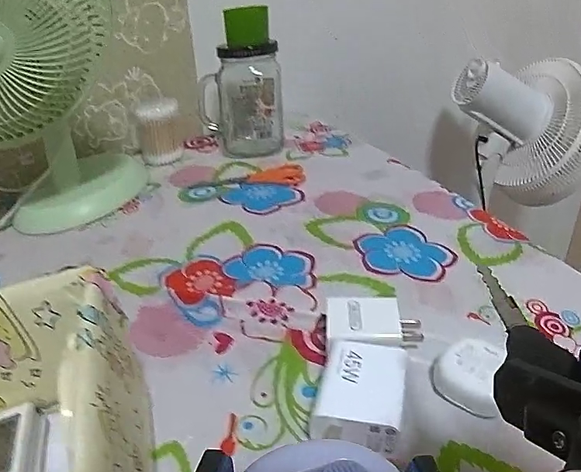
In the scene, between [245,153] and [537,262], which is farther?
[245,153]

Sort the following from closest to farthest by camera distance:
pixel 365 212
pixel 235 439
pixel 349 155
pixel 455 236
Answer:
pixel 235 439 → pixel 455 236 → pixel 365 212 → pixel 349 155

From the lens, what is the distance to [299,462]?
4.28 inches

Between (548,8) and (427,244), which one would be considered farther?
(548,8)

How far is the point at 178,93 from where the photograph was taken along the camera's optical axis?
2.128 ft

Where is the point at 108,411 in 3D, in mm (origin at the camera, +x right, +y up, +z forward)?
(-71, -64, 164)

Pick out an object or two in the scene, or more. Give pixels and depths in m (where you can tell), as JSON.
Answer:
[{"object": "white oval case", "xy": [468, 373], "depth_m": 0.247}, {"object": "cotton swab jar", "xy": [158, 132], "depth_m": 0.583}, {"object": "glass jar", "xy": [249, 98]}, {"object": "yellow fabric basket", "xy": [112, 342]}, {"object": "white fan", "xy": [538, 129], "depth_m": 0.726}, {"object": "green fan", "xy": [15, 54], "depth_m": 0.340}]

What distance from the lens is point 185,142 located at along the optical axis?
0.662 metres

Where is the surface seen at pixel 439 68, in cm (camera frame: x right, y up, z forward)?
(26.9, 32.6, 83.2)

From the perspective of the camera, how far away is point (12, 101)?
0.365m

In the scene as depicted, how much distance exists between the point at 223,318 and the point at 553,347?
0.233 metres

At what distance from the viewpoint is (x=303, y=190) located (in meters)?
0.497

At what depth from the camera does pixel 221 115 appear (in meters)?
0.571

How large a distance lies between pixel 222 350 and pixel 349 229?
174 millimetres

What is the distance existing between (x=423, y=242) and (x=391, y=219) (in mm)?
45

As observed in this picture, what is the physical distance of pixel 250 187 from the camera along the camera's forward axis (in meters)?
0.513

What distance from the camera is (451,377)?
249 mm

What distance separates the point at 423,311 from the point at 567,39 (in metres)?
0.988
